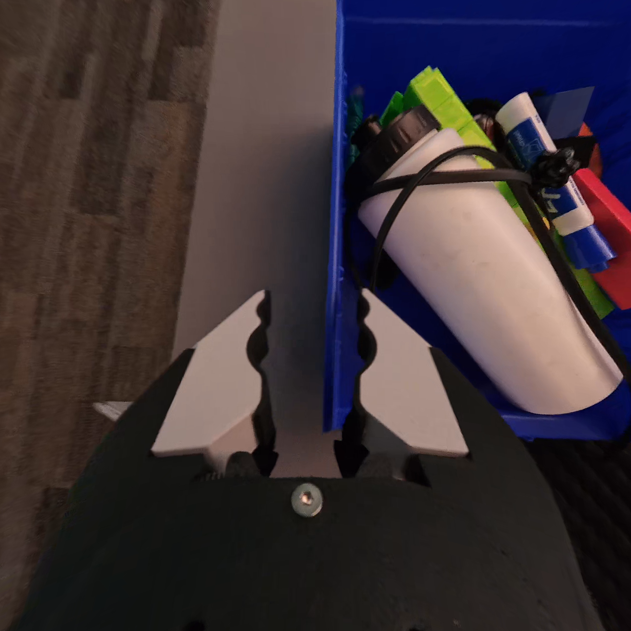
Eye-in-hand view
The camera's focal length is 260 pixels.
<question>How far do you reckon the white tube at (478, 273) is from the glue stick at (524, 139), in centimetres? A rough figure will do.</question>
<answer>10 cm</answer>
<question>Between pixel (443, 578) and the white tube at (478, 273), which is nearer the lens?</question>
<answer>pixel (443, 578)</answer>
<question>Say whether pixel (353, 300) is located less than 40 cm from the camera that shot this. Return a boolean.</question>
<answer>true</answer>
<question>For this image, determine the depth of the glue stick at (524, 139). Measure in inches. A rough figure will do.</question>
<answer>7 in</answer>
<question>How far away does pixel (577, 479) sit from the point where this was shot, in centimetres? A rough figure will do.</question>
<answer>20 cm</answer>
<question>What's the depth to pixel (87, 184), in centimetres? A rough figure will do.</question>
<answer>106 cm</answer>
